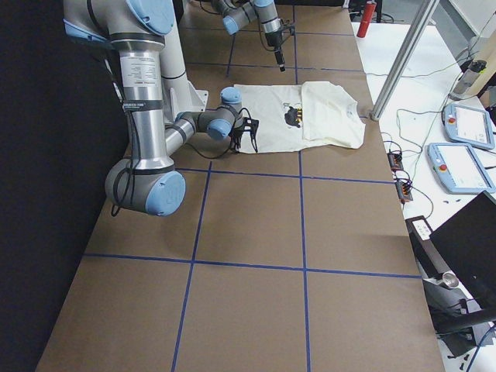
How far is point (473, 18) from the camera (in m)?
3.411
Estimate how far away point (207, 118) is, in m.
1.005
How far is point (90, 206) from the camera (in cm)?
114.3
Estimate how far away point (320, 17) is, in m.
2.069
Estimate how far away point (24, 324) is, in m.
0.839
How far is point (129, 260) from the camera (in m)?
1.021
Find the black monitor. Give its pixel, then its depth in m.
(466, 241), 0.869 m
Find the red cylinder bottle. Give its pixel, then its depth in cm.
(370, 11), 195.7 cm
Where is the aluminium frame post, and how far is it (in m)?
(424, 13), 1.023 m
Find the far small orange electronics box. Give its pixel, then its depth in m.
(394, 159), 1.382 m
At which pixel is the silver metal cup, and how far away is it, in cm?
(449, 277), 106.9 cm
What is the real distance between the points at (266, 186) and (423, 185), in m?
0.754
